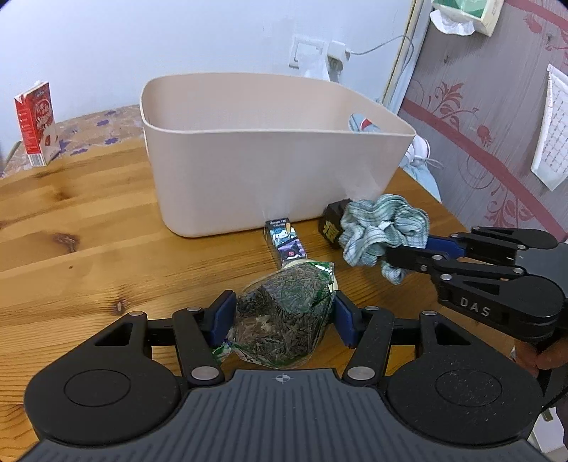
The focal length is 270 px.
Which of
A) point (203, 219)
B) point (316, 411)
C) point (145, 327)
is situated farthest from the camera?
point (203, 219)

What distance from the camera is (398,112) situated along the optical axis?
31.58 inches

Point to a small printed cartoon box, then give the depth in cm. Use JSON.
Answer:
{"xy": [285, 242], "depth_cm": 23.9}

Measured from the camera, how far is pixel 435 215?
0.374m

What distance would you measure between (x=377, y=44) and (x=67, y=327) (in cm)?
94.7

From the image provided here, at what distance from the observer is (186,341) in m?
0.076

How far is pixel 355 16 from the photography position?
21.21 inches

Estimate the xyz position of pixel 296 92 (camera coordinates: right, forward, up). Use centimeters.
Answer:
(2.0, 37.0, 21.8)

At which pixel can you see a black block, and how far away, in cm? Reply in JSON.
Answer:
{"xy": [332, 222], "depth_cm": 26.7}

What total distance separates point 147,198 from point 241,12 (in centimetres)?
49.4

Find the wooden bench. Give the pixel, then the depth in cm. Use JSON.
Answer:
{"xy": [71, 231], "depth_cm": 22.1}

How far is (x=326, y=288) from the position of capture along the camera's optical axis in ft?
0.444

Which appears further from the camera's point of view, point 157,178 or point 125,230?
point 125,230

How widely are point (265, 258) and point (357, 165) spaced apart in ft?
0.416

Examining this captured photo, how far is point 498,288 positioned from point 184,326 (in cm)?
16.4

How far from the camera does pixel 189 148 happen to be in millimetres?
166

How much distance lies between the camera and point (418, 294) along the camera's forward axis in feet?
0.834

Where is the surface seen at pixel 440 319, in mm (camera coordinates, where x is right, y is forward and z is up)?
(60, 84, -33)

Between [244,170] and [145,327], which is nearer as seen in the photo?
[145,327]

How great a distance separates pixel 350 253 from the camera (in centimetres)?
21.5
